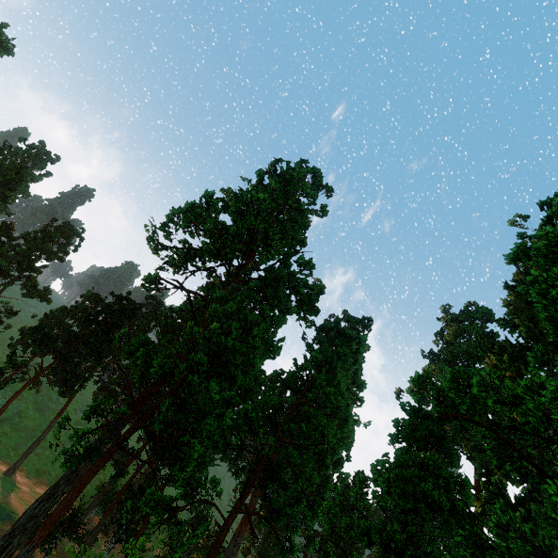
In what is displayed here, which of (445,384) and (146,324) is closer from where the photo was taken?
(445,384)

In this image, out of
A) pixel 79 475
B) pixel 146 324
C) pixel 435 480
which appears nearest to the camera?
pixel 435 480

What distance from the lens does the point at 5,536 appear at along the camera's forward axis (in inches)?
772

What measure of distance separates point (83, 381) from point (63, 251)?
27.3 metres

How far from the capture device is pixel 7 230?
48768mm

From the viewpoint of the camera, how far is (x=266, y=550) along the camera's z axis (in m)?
40.2

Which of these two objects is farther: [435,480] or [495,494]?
[495,494]

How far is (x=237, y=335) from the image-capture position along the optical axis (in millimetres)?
22758

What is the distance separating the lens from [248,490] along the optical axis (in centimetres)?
1910

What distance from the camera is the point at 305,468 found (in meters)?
19.5

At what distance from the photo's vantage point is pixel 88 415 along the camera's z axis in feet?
65.7

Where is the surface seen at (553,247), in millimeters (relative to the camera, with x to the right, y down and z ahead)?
(11587, -1358, 12811)

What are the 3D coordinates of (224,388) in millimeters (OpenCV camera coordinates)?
(-3961, 7824, 21550)

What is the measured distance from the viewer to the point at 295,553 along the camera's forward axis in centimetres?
1895

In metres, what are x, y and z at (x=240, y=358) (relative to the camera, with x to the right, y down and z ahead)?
(-2.67, 5.44, 20.48)

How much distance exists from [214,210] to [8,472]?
4226cm

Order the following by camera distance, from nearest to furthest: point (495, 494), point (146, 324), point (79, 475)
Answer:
point (79, 475) < point (495, 494) < point (146, 324)

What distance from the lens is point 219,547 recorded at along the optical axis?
16976 mm

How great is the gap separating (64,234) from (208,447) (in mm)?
49938

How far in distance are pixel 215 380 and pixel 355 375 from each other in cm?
2543

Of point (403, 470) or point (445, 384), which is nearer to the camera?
point (445, 384)

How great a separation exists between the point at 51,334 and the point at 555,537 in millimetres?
49735

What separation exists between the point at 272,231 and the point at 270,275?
4.34 m
